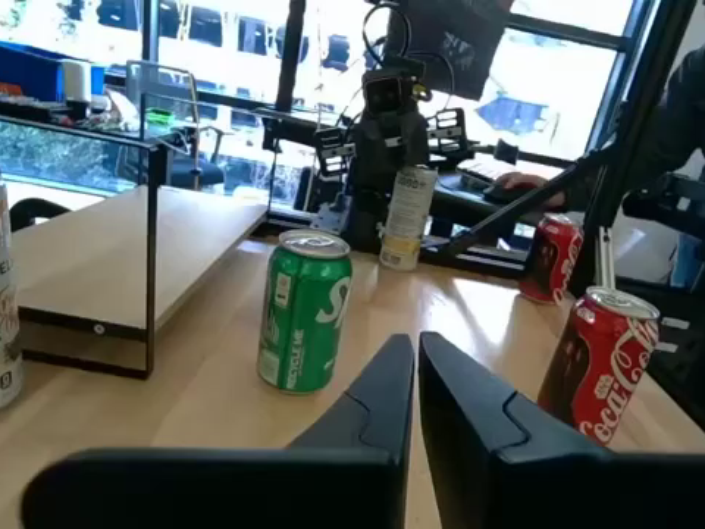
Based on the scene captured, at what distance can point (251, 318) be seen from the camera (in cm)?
49.4

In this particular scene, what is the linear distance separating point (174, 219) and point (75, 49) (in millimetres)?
2825

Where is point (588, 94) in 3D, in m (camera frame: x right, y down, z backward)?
(1.402, -1.008, -2.781)

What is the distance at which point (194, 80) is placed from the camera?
2831mm

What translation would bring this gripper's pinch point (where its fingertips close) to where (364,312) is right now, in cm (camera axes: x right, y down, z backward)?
(0.2, 3.6, -44.7)

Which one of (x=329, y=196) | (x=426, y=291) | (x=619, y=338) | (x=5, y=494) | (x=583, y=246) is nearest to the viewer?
(x=5, y=494)

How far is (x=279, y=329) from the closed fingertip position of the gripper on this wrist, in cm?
26.4

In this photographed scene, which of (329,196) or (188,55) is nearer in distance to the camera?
(329,196)

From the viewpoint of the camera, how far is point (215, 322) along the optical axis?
1.547ft

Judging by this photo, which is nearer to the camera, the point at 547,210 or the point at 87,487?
the point at 87,487

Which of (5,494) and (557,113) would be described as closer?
(5,494)

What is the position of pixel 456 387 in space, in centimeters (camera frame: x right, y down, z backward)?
(1.7, 2.0, -7.6)

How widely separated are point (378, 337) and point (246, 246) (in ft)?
0.912

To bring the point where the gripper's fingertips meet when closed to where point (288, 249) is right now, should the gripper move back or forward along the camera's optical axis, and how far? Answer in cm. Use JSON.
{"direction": "forward", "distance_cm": 23.7}

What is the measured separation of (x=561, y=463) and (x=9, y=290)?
1.127 ft

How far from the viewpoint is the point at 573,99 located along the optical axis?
9.168 ft

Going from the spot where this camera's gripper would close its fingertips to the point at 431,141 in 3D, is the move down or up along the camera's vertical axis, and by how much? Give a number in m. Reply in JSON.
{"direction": "up", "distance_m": 0.174}

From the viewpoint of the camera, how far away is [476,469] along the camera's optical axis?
0.062 metres

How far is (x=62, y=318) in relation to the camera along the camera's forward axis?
358 millimetres

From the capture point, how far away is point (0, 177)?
0.275 meters

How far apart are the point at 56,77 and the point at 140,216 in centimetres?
215.9

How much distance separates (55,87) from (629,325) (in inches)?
104.16

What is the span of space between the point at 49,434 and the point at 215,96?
9.518 feet

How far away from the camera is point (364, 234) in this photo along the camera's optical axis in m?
0.757

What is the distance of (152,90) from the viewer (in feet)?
9.229

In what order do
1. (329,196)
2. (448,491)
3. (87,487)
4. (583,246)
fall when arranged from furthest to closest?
(329,196) > (583,246) > (448,491) > (87,487)

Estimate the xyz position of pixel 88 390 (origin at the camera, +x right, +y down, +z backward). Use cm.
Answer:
(-19.3, 9.2, -34.9)
